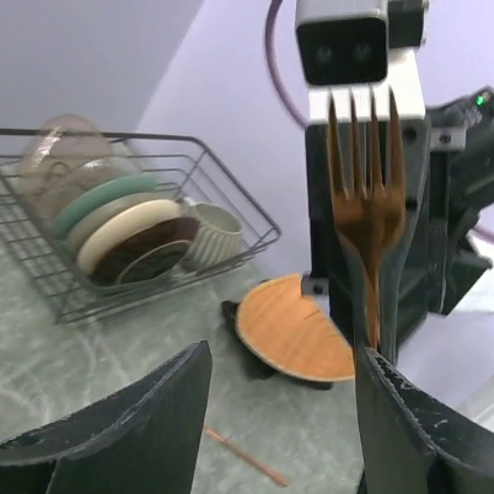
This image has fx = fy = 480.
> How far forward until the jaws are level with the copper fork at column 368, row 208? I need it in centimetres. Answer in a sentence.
Depth-wise, along the approach, the copper fork at column 368, row 208 lies in front of the fingers by 8.2 cm.
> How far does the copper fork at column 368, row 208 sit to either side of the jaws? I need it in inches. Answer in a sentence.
The left/right displacement of the copper fork at column 368, row 208 relative to the tool tip is 1.4 in to the right.
